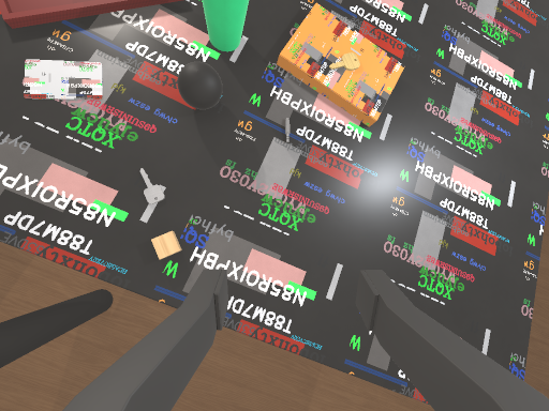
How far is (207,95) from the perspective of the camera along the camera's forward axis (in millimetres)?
305

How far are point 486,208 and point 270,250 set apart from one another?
0.384 meters

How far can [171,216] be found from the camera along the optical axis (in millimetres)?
314

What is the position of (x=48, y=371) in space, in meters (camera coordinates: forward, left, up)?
(0.890, 0.822, -0.607)

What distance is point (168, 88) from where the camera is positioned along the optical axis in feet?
1.120

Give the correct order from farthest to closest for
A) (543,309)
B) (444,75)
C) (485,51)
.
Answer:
(543,309) → (485,51) → (444,75)

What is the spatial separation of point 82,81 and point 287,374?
1195mm

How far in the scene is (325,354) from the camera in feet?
1.064

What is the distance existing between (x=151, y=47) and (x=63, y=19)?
11.2 cm

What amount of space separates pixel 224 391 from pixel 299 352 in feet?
2.994

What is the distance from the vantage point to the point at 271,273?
0.328 metres

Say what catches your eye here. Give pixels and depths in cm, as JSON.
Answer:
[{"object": "key", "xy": [151, 189], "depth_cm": 31.1}, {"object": "ball", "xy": [199, 85], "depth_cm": 29.6}, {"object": "block", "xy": [166, 244], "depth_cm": 29.4}, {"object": "book", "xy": [340, 82], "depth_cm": 37.7}, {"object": "cup", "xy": [225, 23], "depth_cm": 31.6}, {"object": "card", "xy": [62, 79], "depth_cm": 31.4}]

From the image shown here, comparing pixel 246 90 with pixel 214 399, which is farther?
pixel 214 399

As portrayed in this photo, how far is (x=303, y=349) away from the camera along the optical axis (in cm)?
32.0

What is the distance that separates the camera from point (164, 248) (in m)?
0.293

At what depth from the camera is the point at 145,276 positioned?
11.66 inches

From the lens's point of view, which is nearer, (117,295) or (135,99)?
(135,99)

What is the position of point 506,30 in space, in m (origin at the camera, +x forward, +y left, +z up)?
(0.509, -0.483, 0.365)
